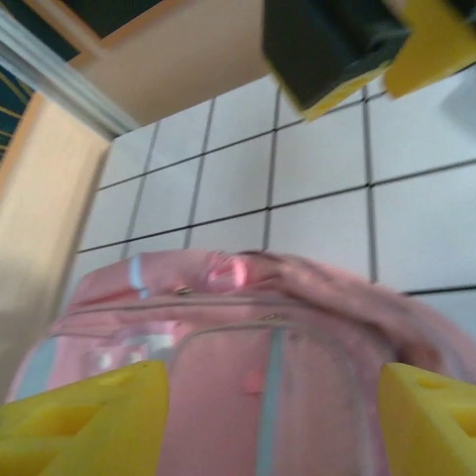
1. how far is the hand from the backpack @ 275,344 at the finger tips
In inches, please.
6.6
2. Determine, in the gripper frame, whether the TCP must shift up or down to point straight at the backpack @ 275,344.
down
